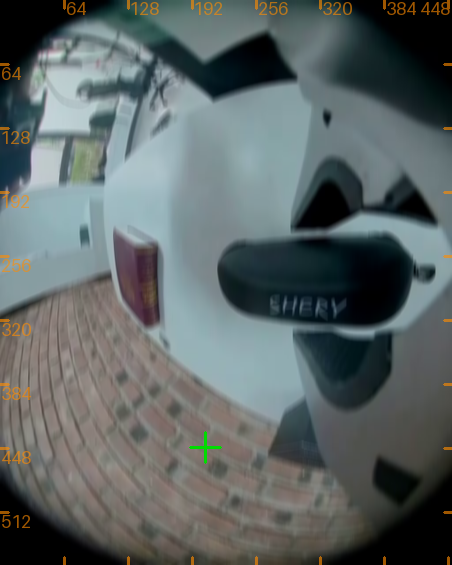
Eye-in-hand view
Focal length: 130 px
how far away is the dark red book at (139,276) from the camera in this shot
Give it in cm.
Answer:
23.5 centimetres.
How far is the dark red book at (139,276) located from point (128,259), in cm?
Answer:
4.9 centimetres.
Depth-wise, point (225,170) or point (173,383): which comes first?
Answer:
Point (225,170).
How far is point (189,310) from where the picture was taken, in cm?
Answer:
24.8 centimetres.
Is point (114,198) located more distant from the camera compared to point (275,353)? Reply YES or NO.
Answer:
YES.
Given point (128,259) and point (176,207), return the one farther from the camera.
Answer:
Point (128,259).
